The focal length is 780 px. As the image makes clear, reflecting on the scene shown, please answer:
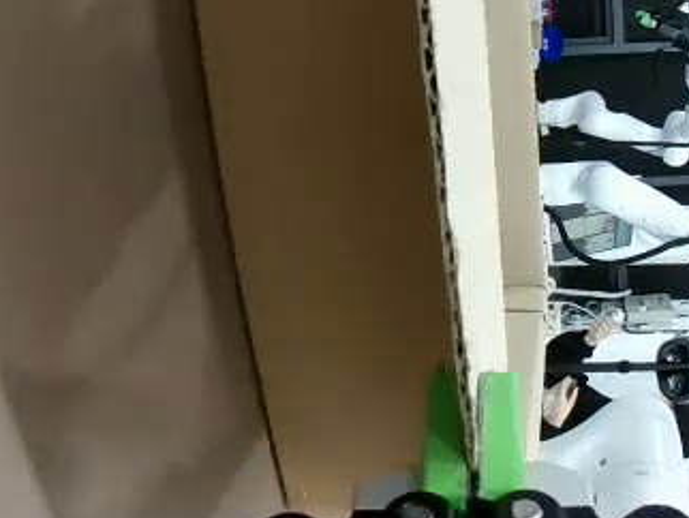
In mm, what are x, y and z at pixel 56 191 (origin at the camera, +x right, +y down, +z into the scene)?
(-72, -16, 184)

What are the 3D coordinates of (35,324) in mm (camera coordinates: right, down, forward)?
(-74, 16, 177)

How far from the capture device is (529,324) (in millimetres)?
470

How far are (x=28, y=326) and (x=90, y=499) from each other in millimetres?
52

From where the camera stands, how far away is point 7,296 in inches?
6.60

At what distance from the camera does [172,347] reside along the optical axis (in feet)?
0.779

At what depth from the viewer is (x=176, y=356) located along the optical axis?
0.790 feet

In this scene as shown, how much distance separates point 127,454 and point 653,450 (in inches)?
31.10

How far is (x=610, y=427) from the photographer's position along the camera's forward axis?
2.928 feet

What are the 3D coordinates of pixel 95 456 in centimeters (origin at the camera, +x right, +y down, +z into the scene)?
(-6.7, 5.3, 19.7)

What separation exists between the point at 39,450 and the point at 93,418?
0.023 meters

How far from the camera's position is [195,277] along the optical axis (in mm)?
252

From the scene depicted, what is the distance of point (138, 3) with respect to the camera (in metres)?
0.215

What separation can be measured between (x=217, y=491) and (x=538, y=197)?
0.311 m

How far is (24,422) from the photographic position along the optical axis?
0.560 ft

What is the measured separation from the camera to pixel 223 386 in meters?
0.269

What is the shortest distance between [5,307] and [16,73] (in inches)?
2.10
